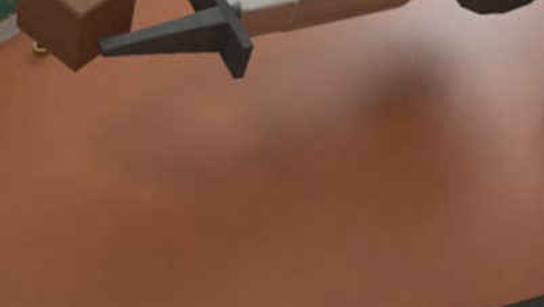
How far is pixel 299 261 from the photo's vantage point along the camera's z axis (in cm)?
45.7

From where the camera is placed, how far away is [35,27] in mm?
419

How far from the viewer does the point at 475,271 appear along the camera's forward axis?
0.466 metres

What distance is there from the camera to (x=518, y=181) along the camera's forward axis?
508mm
